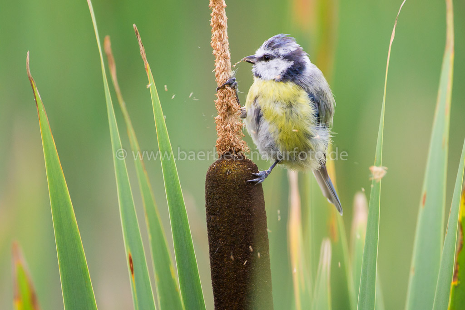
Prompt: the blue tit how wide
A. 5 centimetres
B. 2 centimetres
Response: A. 5 centimetres

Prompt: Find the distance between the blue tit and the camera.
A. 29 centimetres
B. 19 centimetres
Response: A. 29 centimetres

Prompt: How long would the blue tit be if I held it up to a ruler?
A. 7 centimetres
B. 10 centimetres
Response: B. 10 centimetres

